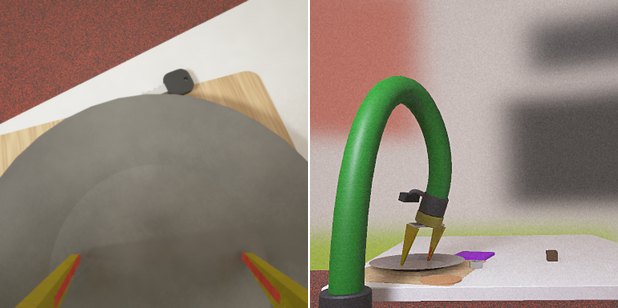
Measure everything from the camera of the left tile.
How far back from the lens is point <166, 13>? About 1.297 m.
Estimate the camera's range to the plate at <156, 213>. That's 0.159 m.
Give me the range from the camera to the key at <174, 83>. Looks like 0.190 m.
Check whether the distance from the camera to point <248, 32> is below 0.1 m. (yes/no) No.
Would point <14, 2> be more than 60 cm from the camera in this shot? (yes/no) Yes.
